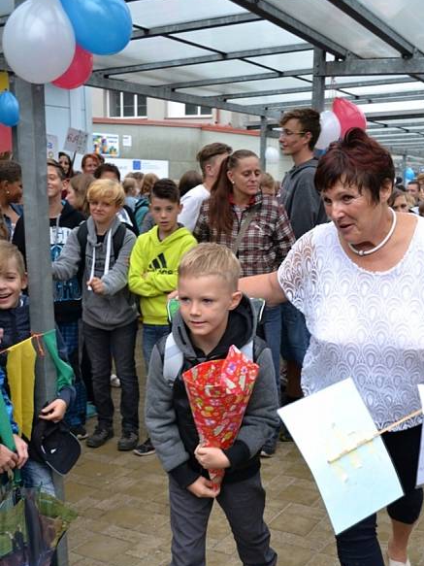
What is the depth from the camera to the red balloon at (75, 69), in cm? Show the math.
Opposite edges: (88, 52), (64, 89)
True size across the view ≈ 30.1 cm
Size in pixels = √((88 - 64)² + (89 - 52)²) = 44 px
Focal length ≈ 720 px
Distance = focal length · true size / size in pixels = 720 · 30.1 / 44 = 492.5 cm
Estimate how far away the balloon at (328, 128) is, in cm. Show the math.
Opposite edges: (330, 109), (323, 151)
True size across the view ≈ 39.8 cm
Size in pixels = √((330 - 323)² + (151 - 109)²) = 43 px
Distance = focal length · true size / size in pixels = 720 · 39.8 / 43 = 666.4 cm
